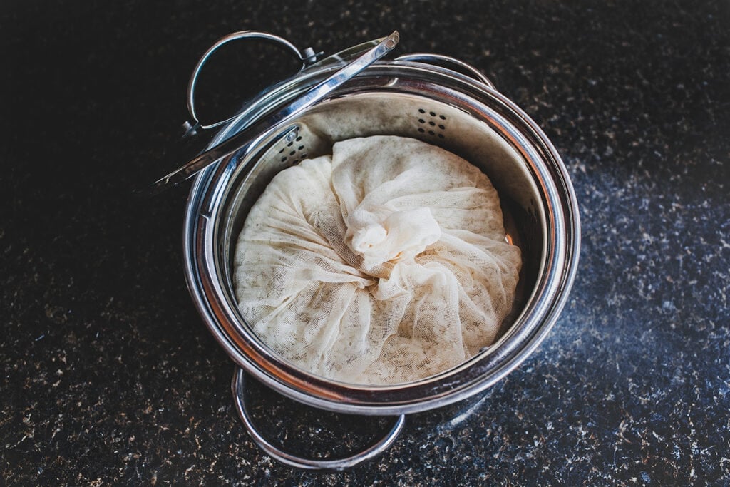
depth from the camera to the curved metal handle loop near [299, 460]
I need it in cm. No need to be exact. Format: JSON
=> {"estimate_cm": 59}
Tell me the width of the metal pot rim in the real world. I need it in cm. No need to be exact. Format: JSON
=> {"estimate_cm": 23}
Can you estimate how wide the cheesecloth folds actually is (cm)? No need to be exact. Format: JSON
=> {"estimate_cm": 18}
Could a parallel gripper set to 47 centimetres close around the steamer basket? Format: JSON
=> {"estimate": true}
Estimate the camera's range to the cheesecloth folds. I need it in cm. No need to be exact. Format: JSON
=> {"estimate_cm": 61}
